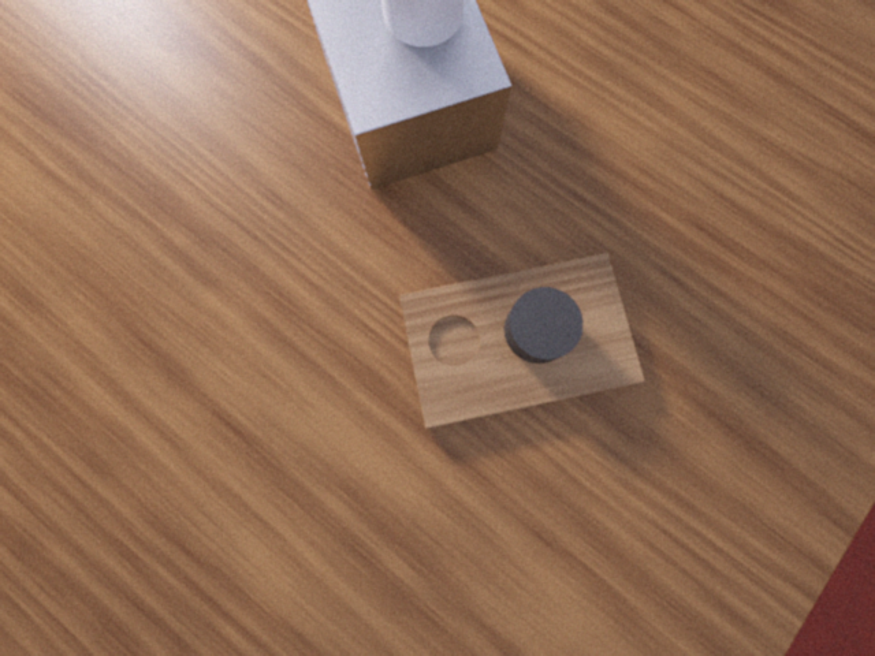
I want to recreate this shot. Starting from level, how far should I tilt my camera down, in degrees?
80
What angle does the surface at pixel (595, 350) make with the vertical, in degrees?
90
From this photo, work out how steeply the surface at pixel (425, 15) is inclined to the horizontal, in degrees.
90
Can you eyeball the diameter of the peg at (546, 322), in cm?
3.8
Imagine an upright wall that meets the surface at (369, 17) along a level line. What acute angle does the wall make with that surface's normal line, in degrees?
0
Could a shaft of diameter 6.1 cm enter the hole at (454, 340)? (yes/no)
No.
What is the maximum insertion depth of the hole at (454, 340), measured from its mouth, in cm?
0.4
